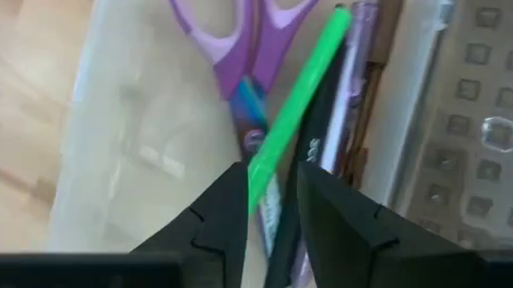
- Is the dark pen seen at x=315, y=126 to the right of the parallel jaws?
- Yes
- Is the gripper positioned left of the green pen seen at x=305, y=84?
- Yes
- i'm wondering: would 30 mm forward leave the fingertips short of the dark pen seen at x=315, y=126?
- Yes
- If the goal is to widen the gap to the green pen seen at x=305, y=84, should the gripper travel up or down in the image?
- Down
